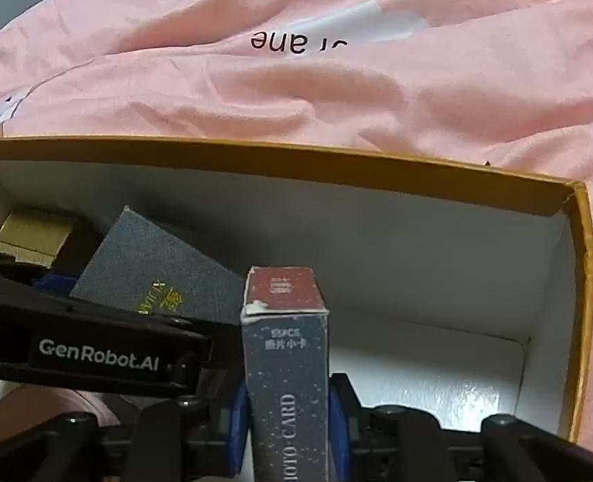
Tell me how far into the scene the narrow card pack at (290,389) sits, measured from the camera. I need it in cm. Approximately 11.2 cm.
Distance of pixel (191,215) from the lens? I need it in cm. Approximately 23.3 cm.
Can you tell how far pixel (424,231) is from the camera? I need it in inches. It's 7.2 in away.
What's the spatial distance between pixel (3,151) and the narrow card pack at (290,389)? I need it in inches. They're about 8.5 in apart.
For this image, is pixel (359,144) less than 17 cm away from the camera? no
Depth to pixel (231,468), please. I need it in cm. Depth: 9.0 cm.
